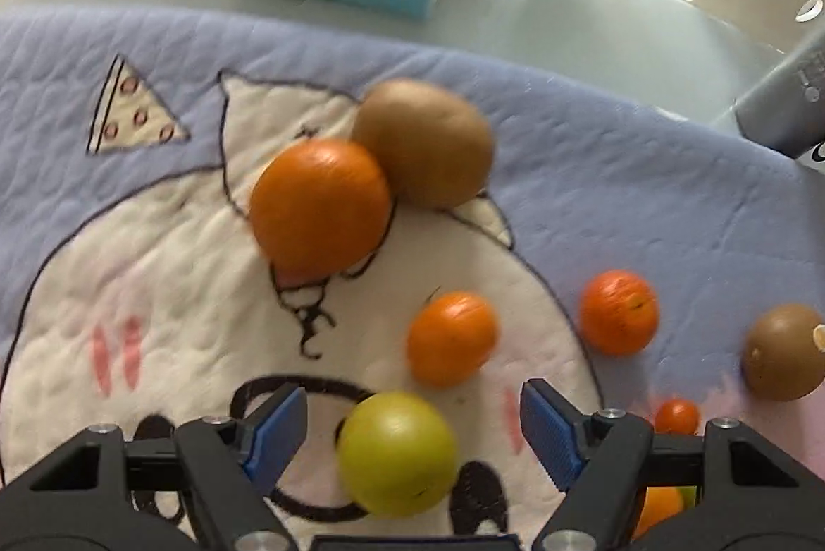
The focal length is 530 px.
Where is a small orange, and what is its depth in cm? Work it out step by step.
Location: (453, 337)
Opposite edges: (413, 376), (487, 302)
Size in the image = √((487 - 413)² + (376 - 302)²) = 105 px
True size ≈ 4.2 cm
Distance = focal length · true size / size in the image = 530 · 4.2 / 105 = 21.2 cm
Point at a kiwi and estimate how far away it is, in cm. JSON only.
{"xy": [785, 359], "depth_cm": 23.9}
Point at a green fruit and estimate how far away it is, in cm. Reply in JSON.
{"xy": [398, 451], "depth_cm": 17.4}
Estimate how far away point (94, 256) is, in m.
0.20
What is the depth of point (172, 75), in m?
0.23
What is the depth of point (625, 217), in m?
0.28
